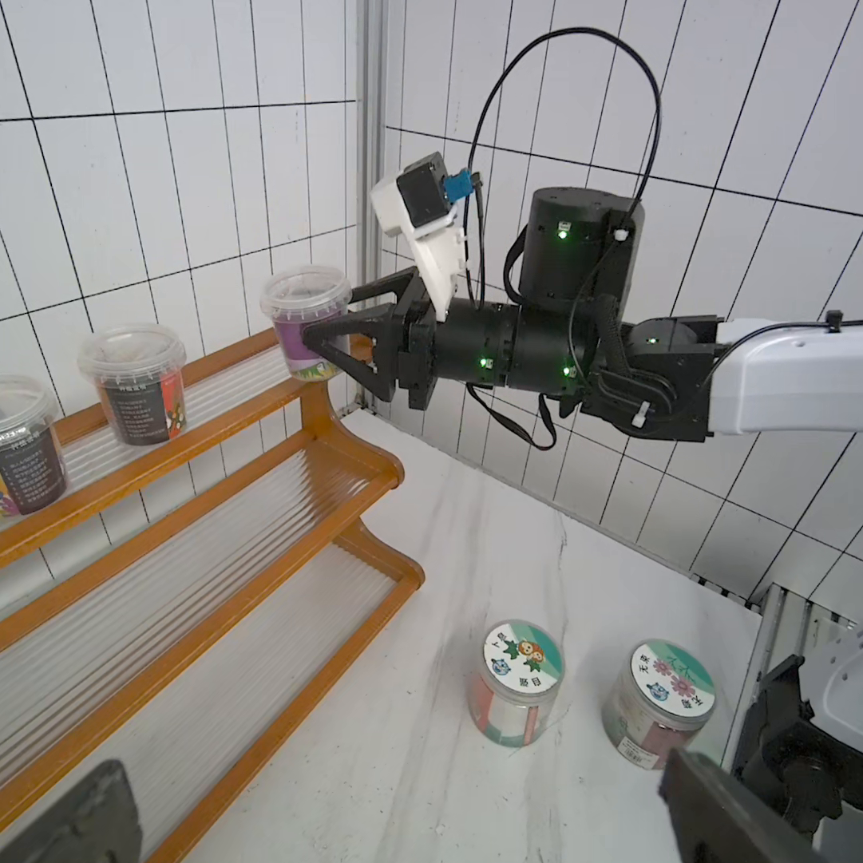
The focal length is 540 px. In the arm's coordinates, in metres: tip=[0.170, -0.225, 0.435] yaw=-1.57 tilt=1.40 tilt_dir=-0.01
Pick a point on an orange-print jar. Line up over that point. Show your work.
Orange-print jar: pixel (522, 682)
Going straight down, the gripper lands: below the image
Gap right in the image: about 0.144 m
Gap up in the image: about 0.248 m
Image right, in the arm's axes = (cos(yaw), sin(yaw)) = (cos(-1.57), sin(-1.57)) = (0.001, -1.000)
Image up, in the arm's axes = (-sin(yaw), cos(yaw)) = (1.000, 0.001)
Move = gap right * image right + gap up * image up = 0.144 * (0.001, -1.000) + 0.248 * (1.000, 0.001) = (0.248, -0.144) m
Target = tip + move = (0.170, -0.225) + (0.248, -0.144) = (0.418, -0.369) m
Distance to move = sqrt(0.248^2 + (-0.144)^2) = 0.287 m
Lined up before the move (within 0.02 m)? 0.287 >= 0.02, so no
